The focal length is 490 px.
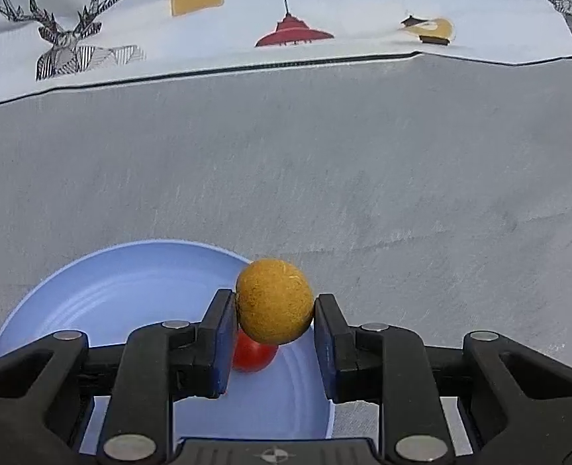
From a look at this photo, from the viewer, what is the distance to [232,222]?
345 mm

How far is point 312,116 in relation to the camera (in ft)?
1.34

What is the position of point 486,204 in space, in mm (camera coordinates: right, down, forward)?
(149, -19, 346)

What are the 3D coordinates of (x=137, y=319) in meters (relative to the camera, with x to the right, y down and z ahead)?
(-0.091, 0.054, 0.292)

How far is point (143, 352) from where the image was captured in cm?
8.7

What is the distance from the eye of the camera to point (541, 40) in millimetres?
486

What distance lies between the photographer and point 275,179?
1.203 ft

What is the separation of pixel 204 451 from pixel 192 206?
0.30 metres

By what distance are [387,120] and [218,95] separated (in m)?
0.15

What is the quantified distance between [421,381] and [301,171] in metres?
0.30

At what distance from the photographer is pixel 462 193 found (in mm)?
354

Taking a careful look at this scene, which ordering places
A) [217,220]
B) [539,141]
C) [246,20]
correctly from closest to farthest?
[217,220]
[539,141]
[246,20]

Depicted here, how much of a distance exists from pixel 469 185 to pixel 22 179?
1.183 feet

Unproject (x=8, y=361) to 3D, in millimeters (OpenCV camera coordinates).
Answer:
(-52, 26, 81)

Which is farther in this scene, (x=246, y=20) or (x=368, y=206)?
(x=246, y=20)

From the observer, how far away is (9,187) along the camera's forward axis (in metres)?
0.37

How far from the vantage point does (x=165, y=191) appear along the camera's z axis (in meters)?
0.36

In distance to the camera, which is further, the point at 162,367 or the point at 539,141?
the point at 539,141

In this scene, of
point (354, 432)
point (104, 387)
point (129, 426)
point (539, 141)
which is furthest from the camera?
point (539, 141)

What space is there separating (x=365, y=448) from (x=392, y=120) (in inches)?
14.50

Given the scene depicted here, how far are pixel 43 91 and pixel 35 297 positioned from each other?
259 mm

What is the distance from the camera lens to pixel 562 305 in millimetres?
290

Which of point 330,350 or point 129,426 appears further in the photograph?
point 330,350
